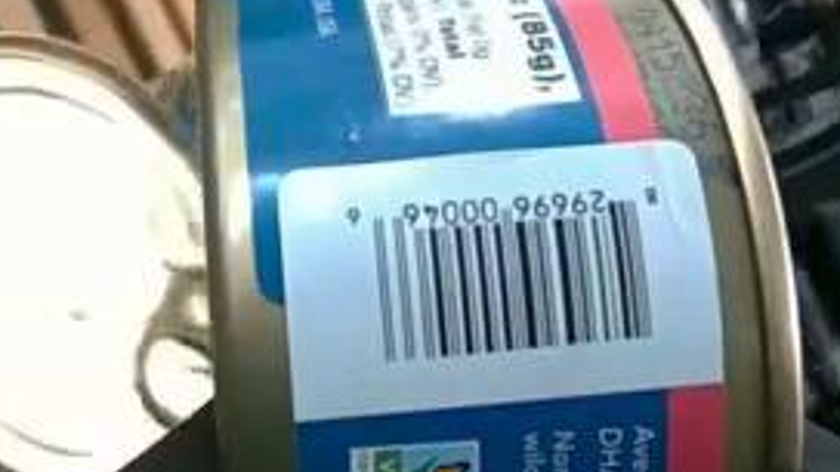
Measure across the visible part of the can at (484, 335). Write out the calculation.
Real span ≈ 4.4 cm
Endpoints: (217, 351), (796, 317)
Apparent span = √((796 - 217)² + (351 - 317)²) = 580 px
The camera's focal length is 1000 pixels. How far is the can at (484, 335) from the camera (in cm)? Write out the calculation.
Depth = focal length × real span / apparent span = 1000 × 4.4 / 580 = 7.6 cm
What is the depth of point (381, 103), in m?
0.079
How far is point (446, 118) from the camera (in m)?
0.079
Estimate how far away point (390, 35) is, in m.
0.084
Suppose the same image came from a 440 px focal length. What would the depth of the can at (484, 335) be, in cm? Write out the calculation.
Depth = focal length × real span / apparent span = 440 × 4.4 / 580 = 3.3 cm
